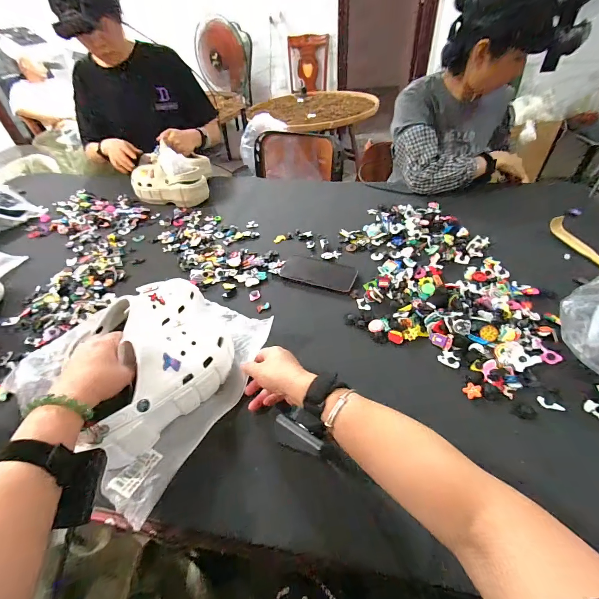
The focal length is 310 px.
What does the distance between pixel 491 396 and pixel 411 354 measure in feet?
0.408

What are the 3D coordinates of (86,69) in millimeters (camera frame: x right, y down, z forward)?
(-708, -765, 1031)

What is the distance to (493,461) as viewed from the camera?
419 millimetres

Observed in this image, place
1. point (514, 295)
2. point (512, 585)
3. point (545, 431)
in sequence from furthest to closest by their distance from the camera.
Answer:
point (514, 295), point (545, 431), point (512, 585)

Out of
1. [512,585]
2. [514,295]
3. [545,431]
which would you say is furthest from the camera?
[514,295]

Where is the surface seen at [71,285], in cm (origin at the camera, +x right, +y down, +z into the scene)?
(-50.9, -3.1, 69.2)

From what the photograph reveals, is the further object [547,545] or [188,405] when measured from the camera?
[188,405]

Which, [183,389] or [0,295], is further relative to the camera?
[0,295]

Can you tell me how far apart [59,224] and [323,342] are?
34.15 inches

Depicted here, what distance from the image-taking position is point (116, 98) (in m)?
1.086

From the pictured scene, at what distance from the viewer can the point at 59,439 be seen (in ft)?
0.975

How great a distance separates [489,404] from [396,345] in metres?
0.154

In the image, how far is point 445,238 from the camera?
73.8 centimetres

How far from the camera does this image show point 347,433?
0.333m

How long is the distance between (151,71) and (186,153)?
0.345 metres

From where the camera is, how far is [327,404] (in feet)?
1.174

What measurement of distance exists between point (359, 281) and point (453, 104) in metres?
0.728

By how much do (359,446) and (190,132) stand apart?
114.1cm

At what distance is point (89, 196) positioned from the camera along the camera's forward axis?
3.360 feet

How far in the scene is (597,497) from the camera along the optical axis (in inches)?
14.79

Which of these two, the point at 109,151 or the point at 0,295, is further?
the point at 109,151

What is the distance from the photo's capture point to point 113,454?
41.8cm

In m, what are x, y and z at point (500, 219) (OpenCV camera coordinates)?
(0.681, -0.272, 1.051)
